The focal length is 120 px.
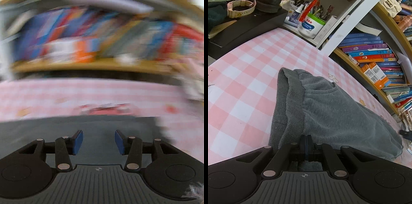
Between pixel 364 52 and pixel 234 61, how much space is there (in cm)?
52.6

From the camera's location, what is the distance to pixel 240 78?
160mm

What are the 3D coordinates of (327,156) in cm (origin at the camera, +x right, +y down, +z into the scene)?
(1.3, 3.8, 7.8)

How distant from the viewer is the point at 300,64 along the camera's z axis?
288mm

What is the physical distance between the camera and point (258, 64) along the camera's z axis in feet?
0.656

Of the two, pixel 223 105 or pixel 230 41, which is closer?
pixel 223 105

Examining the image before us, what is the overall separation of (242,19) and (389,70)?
658mm

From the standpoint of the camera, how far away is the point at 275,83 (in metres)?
0.198

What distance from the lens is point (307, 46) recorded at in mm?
400

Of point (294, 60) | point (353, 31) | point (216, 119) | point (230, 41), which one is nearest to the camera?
point (216, 119)

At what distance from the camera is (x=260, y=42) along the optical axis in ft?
0.818

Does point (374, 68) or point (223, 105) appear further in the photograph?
point (374, 68)

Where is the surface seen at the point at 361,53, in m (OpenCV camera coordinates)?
(0.237, -0.225, 0.499)

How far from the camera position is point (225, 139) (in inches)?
4.01

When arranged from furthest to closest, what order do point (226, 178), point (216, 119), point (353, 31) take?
point (353, 31), point (216, 119), point (226, 178)

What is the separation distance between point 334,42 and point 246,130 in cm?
42.1

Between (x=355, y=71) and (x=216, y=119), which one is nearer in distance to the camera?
(x=216, y=119)

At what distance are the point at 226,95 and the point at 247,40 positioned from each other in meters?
0.166

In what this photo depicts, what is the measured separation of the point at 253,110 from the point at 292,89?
0.067 metres

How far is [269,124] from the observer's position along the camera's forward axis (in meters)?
0.147

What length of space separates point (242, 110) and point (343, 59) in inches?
17.59

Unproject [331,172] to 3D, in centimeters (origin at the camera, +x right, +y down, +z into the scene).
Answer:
(1.3, 3.9, 5.9)

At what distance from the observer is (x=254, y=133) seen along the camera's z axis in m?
0.128
